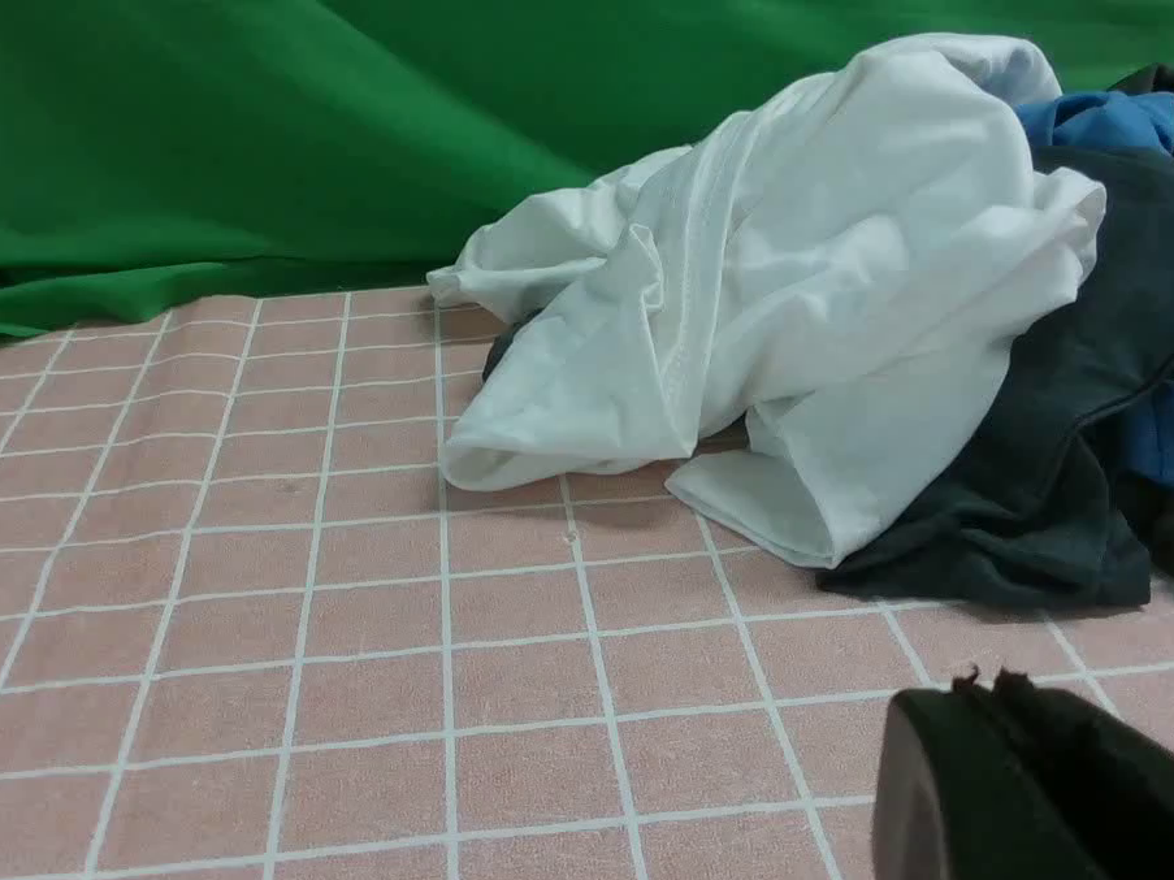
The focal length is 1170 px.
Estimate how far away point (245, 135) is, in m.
0.598
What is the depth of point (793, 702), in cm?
35.1
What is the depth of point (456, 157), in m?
0.608
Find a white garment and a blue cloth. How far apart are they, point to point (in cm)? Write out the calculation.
White garment: pixel (797, 274), depth ≈ 42.5 cm
Blue cloth: pixel (1109, 118), depth ≈ 44.8 cm
Gap in the image plane ≈ 13.8 cm
Depth gap = 44.8 − 42.5 = 2.3 cm
Distance = √(gap in the image plane² + depth gap²) = √(13.8² + 2.3²) = 14.0 cm
